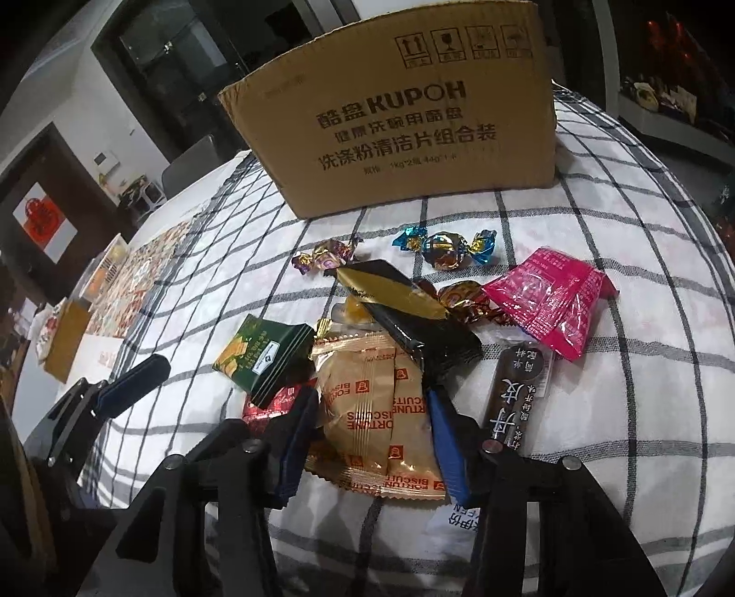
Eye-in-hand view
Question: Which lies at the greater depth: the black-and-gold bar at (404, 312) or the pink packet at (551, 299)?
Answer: the black-and-gold bar

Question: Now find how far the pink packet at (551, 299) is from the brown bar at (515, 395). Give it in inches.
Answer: ~1.8 in

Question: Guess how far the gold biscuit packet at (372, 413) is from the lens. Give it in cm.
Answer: 10.4 cm or so.

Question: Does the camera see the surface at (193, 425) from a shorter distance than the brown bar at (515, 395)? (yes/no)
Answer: No.

